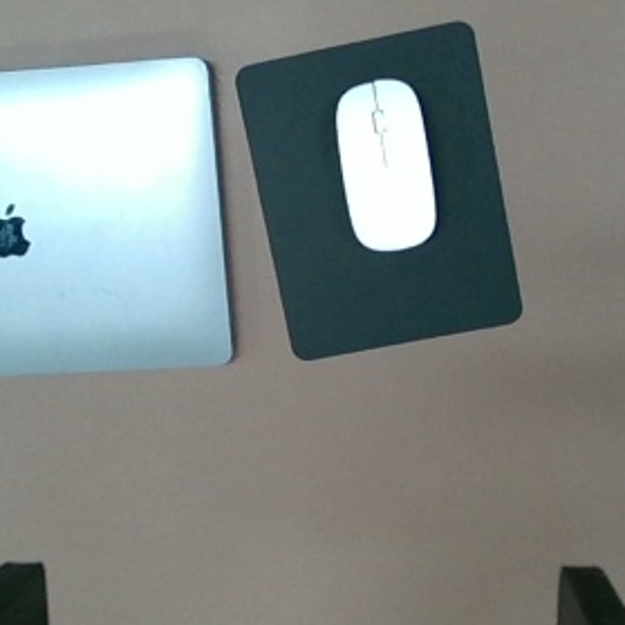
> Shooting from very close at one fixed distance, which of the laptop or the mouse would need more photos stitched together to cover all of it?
the laptop
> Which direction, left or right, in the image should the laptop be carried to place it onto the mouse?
right
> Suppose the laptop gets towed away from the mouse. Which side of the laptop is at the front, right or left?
left
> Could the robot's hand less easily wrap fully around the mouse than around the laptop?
no
